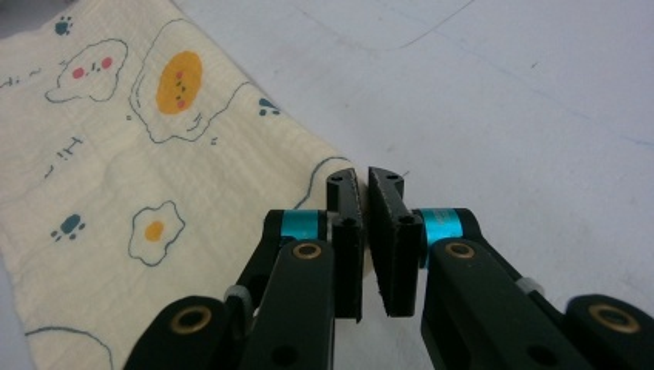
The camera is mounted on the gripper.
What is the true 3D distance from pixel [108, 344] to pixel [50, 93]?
7.5in

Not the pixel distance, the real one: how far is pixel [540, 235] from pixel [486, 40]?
4.2in

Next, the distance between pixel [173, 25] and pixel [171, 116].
3.0in

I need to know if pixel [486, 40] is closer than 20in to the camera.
yes

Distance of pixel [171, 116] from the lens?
7.6in

